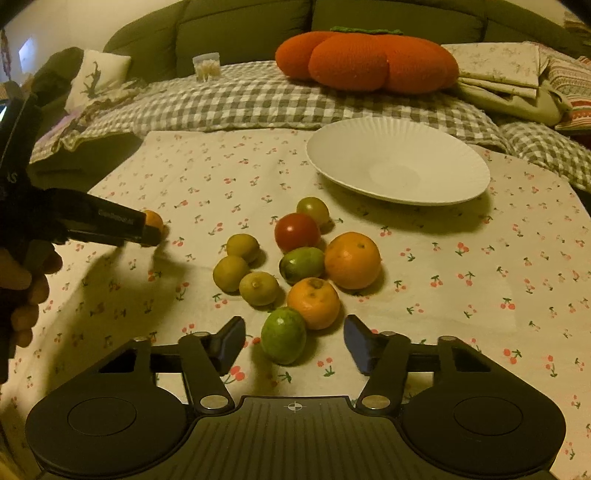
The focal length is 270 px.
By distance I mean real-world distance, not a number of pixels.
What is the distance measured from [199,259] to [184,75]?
106.4 cm

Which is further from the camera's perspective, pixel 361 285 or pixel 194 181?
pixel 194 181

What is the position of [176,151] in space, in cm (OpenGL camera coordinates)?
(-20.8, 17.9, -42.1)

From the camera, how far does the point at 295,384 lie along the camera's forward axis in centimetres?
15.6

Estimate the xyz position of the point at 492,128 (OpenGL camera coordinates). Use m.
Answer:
(0.340, 0.221, -0.352)

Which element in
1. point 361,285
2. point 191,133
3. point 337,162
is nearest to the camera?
point 361,285

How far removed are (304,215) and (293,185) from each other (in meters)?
0.094

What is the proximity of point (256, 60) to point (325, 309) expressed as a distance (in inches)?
37.89

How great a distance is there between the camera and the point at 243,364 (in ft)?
0.550

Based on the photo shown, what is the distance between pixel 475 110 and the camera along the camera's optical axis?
398mm

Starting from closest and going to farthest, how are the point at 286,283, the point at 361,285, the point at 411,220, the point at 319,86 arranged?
the point at 361,285, the point at 286,283, the point at 411,220, the point at 319,86

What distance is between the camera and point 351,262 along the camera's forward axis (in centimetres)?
18.5

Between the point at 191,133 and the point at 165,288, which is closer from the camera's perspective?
the point at 165,288

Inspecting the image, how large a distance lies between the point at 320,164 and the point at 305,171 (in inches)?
2.01

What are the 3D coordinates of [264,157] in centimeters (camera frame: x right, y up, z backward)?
(-4.4, 13.3, -35.4)

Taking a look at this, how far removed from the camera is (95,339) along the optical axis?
0.596 feet

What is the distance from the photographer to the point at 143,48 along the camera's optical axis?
32.26 inches

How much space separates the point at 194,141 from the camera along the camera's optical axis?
0.444m

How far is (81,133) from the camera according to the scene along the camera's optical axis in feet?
1.876

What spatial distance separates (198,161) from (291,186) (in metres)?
0.171

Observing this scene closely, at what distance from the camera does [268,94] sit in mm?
427

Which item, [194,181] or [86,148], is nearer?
[194,181]
